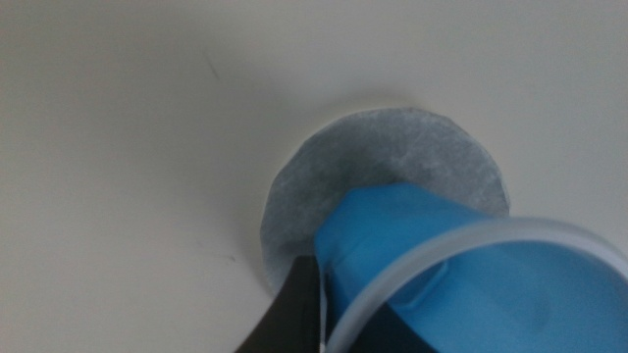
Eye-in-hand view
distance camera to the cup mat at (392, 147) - 5.8 in
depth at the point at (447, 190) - 6.0 in
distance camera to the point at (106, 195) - 5.8 in
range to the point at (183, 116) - 5.7 in
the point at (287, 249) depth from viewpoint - 5.9 in
